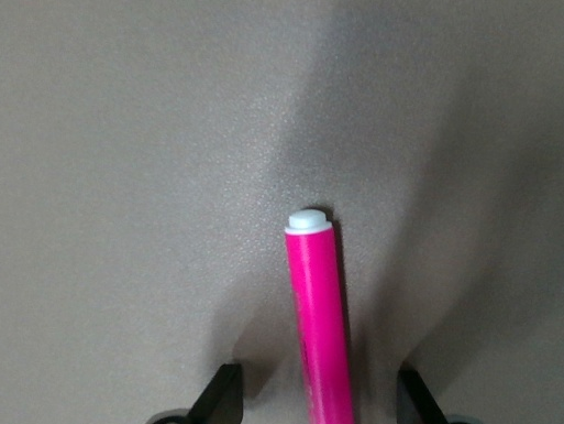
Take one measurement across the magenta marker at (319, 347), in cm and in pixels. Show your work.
Physical size ≈ 1.4 cm
Edge pixels: (301, 350), (346, 344)
Size in the image = √((346 − 301)² + (350 − 344)²) = 45 px
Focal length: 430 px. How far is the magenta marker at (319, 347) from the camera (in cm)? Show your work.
Distance = focal length × physical size ÷ size in the image = 430 × 1.4 ÷ 45 = 13.4 cm
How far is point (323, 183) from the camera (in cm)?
13.7
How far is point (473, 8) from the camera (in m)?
0.125
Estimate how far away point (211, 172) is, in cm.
14.0
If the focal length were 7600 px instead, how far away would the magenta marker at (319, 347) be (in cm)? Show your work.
Distance = focal length × physical size ÷ size in the image = 7600 × 1.4 ÷ 45 = 236.4 cm
